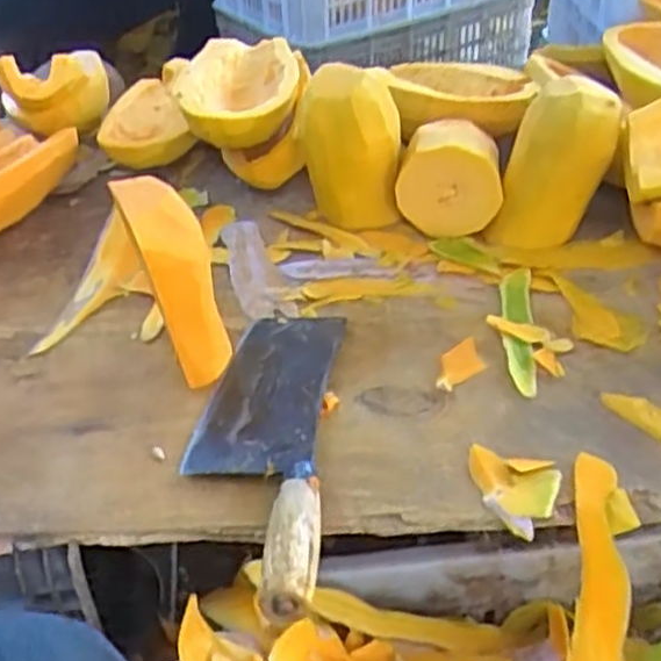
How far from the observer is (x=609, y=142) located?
2.160 feet

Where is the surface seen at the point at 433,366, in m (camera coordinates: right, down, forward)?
(0.072, 0.025, 0.597)

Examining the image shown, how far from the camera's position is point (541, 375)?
580 mm

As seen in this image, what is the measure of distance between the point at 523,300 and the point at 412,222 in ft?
0.44

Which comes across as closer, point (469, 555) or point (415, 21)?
point (469, 555)

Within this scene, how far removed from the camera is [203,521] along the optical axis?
1.659 ft

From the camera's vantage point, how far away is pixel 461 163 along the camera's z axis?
66.3 cm

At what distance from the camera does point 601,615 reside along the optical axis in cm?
48.9

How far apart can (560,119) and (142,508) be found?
0.42m

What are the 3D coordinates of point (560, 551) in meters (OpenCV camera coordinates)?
(0.151, 0.145, 0.576)

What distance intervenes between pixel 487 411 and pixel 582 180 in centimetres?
23.1

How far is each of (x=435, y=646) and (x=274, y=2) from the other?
90.5cm

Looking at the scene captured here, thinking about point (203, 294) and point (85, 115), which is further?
point (85, 115)

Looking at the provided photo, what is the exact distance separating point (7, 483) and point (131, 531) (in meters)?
0.09

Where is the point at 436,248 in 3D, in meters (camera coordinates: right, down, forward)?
(0.085, -0.067, 0.690)

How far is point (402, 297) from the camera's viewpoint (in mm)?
659

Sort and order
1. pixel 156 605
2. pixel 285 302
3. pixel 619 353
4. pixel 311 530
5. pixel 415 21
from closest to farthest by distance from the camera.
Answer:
pixel 311 530 → pixel 619 353 → pixel 285 302 → pixel 156 605 → pixel 415 21

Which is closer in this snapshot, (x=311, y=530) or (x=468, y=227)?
(x=311, y=530)

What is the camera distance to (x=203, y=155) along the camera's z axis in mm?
854

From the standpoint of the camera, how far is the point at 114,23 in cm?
153.5

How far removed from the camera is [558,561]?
582mm

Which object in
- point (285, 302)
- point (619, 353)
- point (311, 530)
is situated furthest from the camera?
point (285, 302)

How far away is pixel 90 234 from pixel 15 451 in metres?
0.26
